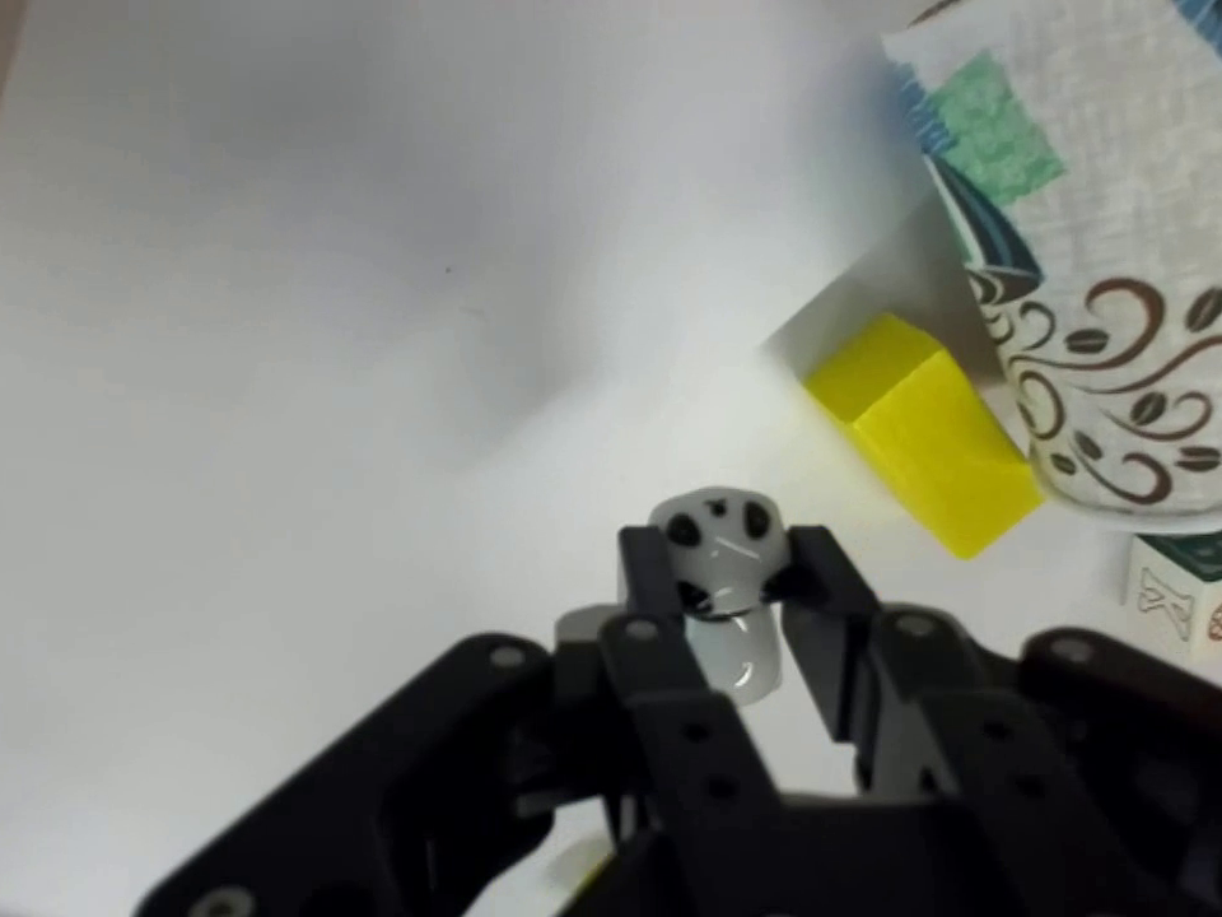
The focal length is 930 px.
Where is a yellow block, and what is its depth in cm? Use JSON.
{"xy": [892, 390], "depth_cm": 22.2}
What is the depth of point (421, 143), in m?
0.206
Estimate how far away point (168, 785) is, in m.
0.277
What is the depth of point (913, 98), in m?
0.186
